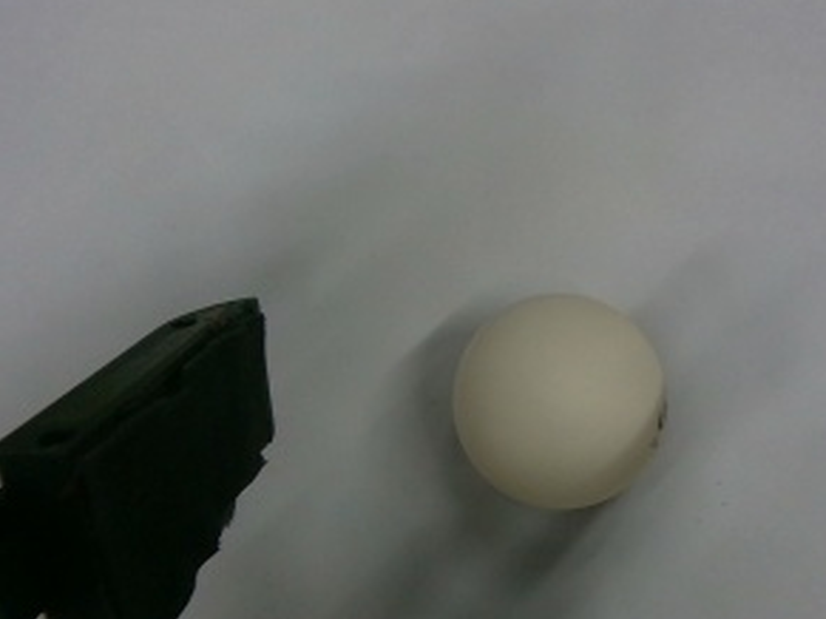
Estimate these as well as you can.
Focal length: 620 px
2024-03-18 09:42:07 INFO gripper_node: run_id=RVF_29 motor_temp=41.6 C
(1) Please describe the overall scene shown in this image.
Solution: A single cream-white ball with a small dark marking near its right edge lies on a plain, light grey surface. A dark gripper finger with a ragged edge enters from the lower left. Soft shadows fall across the surface around the ball.
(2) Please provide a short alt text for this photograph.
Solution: A pale ball rests on a plain light surface beside a dark gripper finger.
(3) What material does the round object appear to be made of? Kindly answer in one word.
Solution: Plastic
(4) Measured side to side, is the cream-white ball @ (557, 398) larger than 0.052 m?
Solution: No.
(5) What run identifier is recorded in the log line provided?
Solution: The run identifier is RVF_29.
